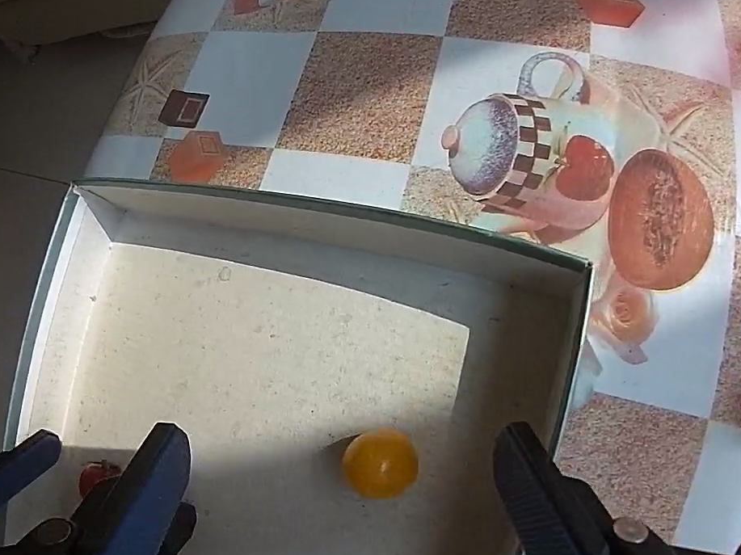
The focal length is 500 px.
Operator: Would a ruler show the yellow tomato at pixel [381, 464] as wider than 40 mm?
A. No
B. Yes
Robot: A
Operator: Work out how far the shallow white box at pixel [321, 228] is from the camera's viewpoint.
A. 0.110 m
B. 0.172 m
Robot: B
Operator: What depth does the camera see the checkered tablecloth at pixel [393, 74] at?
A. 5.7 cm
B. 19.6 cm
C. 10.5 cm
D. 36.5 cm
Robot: B
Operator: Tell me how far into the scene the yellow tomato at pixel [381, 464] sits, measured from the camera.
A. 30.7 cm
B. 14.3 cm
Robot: B
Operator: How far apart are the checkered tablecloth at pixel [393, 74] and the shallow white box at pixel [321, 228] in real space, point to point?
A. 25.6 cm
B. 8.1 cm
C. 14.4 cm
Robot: B
